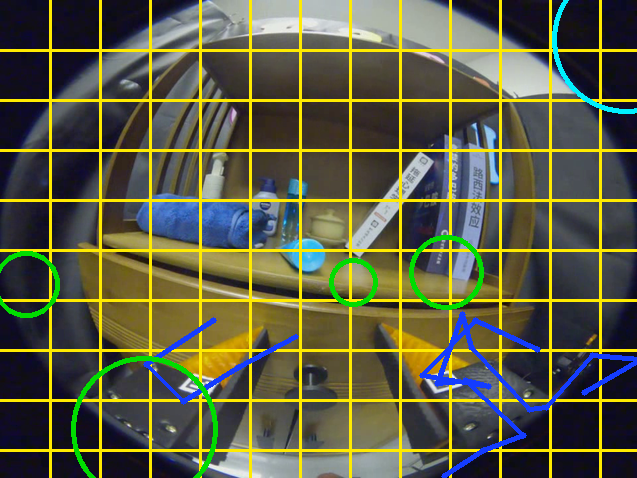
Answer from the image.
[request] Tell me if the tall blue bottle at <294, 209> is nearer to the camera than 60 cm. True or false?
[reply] True
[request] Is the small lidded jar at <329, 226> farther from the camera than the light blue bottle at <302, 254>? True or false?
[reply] True
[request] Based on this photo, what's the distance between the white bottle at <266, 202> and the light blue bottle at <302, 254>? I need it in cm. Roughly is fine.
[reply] 28 cm
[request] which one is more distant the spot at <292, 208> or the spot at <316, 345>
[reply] The spot at <292, 208>
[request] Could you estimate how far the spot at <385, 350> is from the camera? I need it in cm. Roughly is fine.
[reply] 11 cm
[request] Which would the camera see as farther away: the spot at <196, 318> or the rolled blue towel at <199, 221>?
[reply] The rolled blue towel at <199, 221>
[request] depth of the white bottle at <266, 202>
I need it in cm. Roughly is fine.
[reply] 43 cm
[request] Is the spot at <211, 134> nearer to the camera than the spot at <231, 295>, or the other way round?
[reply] The spot at <231, 295>
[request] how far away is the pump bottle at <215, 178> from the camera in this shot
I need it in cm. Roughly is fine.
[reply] 40 cm
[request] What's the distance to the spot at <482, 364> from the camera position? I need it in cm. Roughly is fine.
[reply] 6 cm
